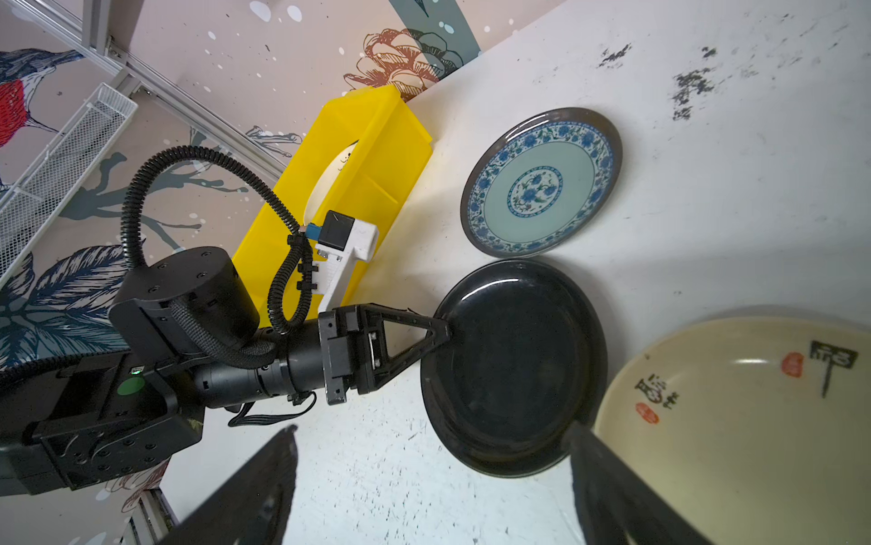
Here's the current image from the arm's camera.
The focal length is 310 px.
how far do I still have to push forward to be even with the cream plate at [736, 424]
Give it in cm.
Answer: 4.5 cm.
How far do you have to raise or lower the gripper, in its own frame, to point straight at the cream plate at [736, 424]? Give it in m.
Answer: Down by 0.048 m.
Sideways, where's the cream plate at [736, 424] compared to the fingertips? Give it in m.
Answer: Right by 0.154 m.
